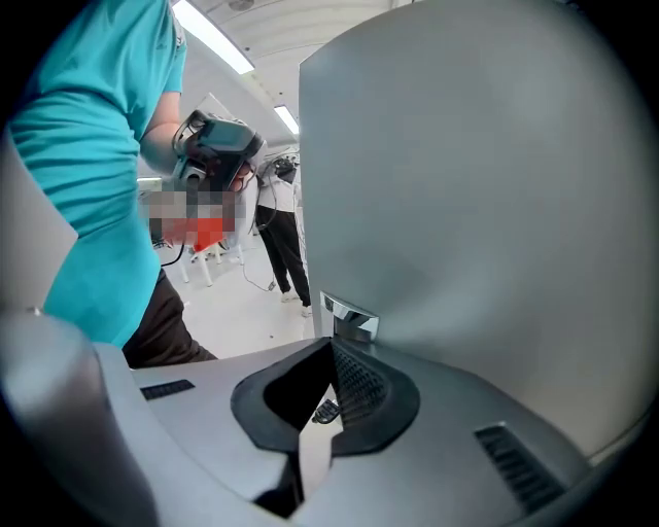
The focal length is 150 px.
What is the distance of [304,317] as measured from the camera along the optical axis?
123.6cm

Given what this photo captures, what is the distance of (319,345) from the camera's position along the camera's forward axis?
9.5 cm

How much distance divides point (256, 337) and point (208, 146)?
125.6 centimetres

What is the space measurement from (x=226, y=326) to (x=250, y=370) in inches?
58.88

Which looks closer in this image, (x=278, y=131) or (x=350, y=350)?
(x=350, y=350)

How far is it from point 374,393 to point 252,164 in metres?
0.236

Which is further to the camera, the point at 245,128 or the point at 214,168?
the point at 214,168

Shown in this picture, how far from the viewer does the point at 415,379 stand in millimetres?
57

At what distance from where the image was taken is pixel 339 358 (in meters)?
0.092

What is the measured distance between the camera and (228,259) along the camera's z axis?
94.09 inches

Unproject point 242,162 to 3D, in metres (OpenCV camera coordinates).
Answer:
(-0.105, -0.119, 0.150)

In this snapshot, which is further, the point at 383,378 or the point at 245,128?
the point at 245,128

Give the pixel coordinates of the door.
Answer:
(483,207)

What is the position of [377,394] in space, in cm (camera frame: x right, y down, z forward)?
(2.3, 6.6, 6.2)

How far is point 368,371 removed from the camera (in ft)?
0.230

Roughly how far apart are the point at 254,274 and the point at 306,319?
43.88 inches

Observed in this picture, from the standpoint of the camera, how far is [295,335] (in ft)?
3.554

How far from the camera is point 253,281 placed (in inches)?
69.46
